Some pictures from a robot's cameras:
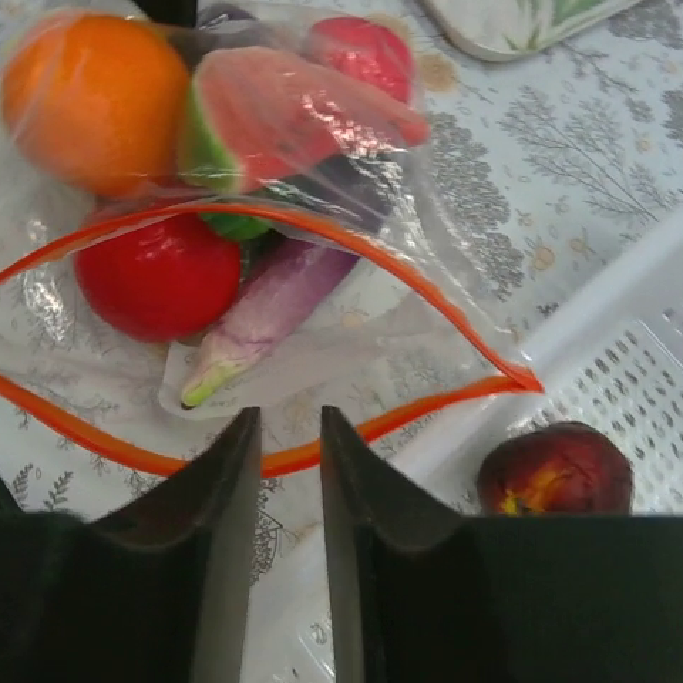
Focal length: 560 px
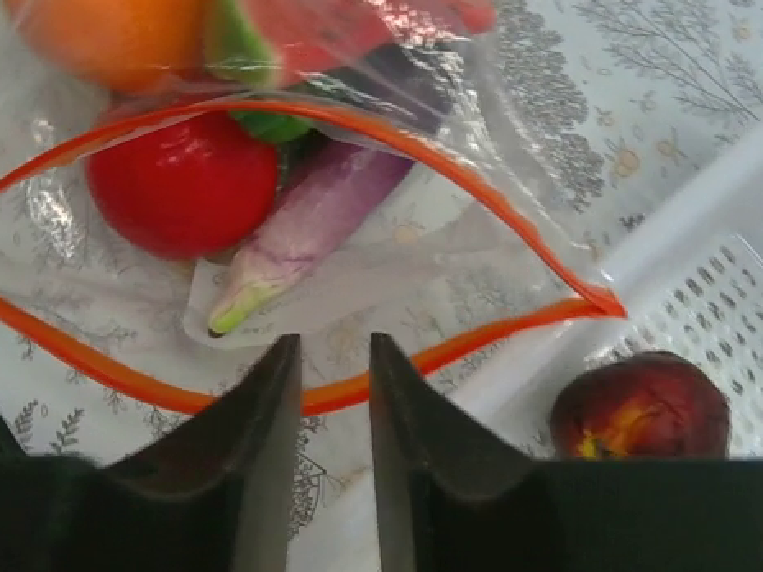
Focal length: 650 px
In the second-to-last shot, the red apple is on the right.
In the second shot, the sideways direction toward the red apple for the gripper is right.
